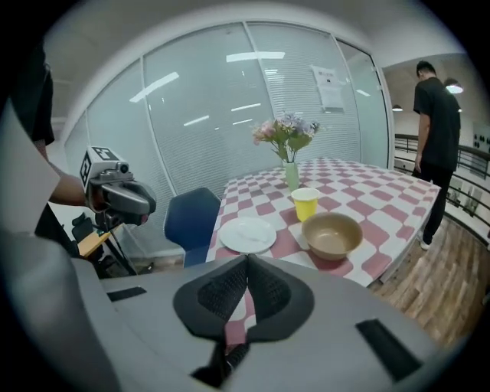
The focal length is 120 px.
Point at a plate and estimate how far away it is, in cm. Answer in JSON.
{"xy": [246, 233], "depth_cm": 32.6}
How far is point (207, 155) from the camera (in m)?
0.992
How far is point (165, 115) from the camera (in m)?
0.812
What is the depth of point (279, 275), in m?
0.069
